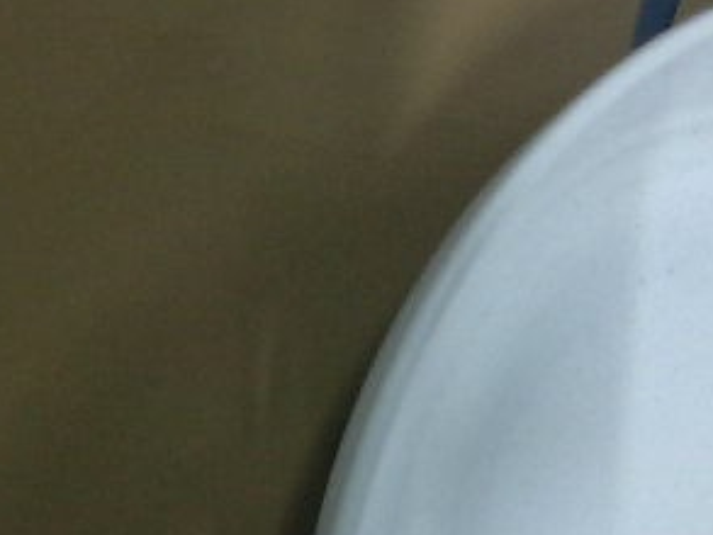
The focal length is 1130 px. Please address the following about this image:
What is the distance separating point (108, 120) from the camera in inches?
5.81

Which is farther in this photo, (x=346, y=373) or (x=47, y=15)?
(x=346, y=373)

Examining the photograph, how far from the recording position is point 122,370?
0.15m

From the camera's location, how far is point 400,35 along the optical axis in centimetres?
17.2

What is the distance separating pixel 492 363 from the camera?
18.7 centimetres

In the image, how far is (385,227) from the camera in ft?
0.58

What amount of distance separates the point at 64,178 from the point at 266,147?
3.1cm

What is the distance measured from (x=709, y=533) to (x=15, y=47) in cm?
15.8

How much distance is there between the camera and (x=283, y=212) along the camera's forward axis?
166mm

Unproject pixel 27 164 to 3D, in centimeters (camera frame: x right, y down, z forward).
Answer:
(-4.2, -1.3, 14.2)

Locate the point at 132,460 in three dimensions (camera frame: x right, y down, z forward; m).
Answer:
(-0.032, 0.028, 0.159)

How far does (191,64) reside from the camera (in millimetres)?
153

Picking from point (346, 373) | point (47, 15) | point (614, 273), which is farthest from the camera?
point (614, 273)

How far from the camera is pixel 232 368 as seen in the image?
0.17 m

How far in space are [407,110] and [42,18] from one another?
0.06 m

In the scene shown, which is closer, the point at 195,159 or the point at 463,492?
the point at 195,159

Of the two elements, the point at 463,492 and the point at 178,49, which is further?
the point at 463,492

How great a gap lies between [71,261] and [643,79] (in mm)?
87

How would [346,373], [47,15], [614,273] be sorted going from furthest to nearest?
[614,273]
[346,373]
[47,15]

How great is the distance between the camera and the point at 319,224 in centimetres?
17.0

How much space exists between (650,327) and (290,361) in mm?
71

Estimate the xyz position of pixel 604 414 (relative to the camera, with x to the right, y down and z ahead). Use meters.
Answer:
(0.043, 0.026, 0.204)

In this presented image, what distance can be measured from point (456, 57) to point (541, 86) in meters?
0.02
